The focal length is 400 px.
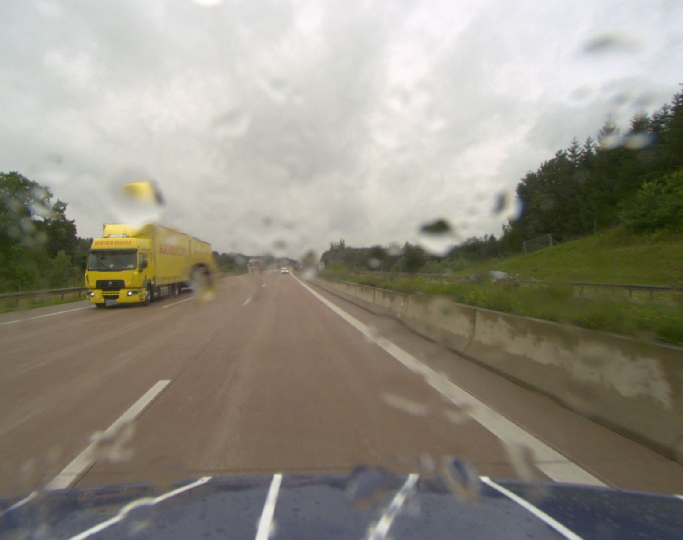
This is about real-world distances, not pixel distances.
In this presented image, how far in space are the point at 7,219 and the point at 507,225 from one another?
76.6 meters

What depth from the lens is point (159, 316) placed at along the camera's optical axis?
1399 cm

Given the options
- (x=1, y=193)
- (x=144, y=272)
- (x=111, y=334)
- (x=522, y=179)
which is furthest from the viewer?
(x=522, y=179)

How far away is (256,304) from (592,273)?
109ft

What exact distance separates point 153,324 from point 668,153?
5467cm

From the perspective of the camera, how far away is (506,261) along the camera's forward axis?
201 feet

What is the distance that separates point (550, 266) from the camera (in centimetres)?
4731

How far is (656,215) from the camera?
4186 centimetres

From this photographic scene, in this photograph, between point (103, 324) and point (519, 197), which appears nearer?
point (103, 324)

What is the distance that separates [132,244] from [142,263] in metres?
1.18

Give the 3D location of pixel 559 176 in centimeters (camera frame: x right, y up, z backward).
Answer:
(3042, 1349, -6421)

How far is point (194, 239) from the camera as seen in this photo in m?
27.4

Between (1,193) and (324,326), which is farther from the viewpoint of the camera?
(1,193)

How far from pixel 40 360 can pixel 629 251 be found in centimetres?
4618

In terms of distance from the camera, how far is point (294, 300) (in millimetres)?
20187

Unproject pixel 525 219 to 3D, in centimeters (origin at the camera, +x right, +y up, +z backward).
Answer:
(2583, 726, -6409)

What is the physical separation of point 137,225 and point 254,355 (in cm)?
1428

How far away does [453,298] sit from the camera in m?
8.84

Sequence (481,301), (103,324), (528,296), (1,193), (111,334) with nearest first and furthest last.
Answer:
(481,301), (528,296), (111,334), (103,324), (1,193)

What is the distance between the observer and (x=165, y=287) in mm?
20474

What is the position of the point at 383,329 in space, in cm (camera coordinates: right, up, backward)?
(97, -155, -1073)

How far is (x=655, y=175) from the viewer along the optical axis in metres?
49.6

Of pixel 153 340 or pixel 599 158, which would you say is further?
pixel 599 158
